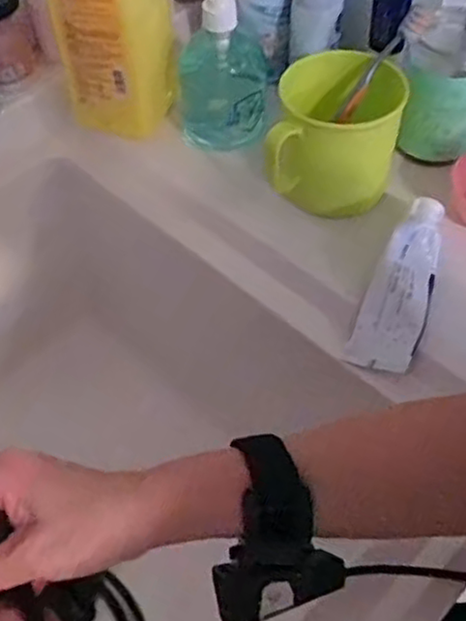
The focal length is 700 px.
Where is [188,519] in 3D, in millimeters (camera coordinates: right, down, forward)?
(-23, 107, 367)

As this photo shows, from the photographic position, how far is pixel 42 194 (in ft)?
2.276

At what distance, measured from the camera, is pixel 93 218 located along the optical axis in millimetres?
692

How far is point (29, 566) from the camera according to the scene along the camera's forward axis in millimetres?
345

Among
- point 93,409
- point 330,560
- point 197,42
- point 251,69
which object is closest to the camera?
point 330,560

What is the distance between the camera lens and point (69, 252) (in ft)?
2.355

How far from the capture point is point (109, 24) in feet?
1.965

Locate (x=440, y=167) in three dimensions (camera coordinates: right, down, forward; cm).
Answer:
(18.7, -12.9, 63.6)

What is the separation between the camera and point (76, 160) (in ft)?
2.244

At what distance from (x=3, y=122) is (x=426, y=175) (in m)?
0.405

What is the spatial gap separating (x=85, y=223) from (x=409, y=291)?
32.7 centimetres

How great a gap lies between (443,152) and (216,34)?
0.777 ft

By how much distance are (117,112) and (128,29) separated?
9.0 cm

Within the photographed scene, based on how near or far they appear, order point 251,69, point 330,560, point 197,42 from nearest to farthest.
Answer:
1. point 330,560
2. point 197,42
3. point 251,69

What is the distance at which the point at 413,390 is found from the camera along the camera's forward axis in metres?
0.536

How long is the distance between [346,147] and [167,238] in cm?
18.9

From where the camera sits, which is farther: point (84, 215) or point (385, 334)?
point (84, 215)

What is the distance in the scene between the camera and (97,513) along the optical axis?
35.5cm

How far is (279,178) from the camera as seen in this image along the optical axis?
1.963 ft

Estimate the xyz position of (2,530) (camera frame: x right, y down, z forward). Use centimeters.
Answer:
(-11.6, 11.1, 35.6)

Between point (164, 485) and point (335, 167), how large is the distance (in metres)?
0.322

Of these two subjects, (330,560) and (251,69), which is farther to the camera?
(251,69)

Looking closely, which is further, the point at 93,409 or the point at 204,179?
the point at 93,409
